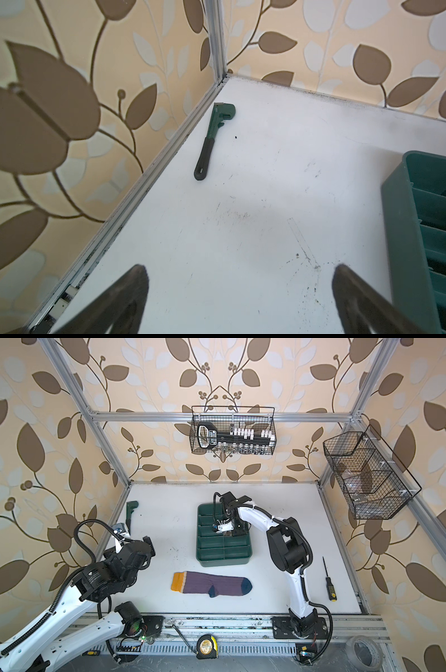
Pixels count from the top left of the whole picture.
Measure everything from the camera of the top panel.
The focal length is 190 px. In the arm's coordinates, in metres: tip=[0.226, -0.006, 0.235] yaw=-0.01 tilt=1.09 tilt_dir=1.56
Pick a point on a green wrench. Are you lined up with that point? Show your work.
Green wrench: at (210, 137)
Where the gripper would land if it went straight down: (236, 302)
Offset right in the picture ≈ -0.062 m
Offset up in the picture ≈ 0.307 m
Picture right, in the arm's axes = (cos(yaw), sin(yaw)) = (cos(-0.01), sin(-0.01)) = (1.000, -0.010)
Picture up, in the arm's axes = (-sin(yaw), cos(yaw)) = (0.010, 1.000)
Move = offset right × picture right + offset up × picture up = -0.062 × (1.000, -0.010) + 0.307 × (0.010, 1.000) = (-0.059, 0.308) m
Target = tip + move = (0.226, -0.006) + (-0.059, 0.308) = (0.167, 0.302) m
Distance to move = √((-0.059)² + 0.308²) = 0.314 m
Lined up (within 0.02 m)? 0.314 ≥ 0.02, so no
